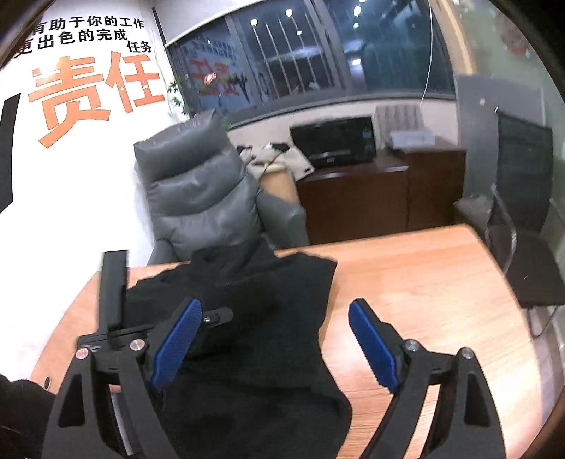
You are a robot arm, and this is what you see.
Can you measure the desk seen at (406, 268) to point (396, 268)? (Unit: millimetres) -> ~19 mm
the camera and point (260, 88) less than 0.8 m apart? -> nope
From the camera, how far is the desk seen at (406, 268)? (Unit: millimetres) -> ~325 mm
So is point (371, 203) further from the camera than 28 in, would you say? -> yep
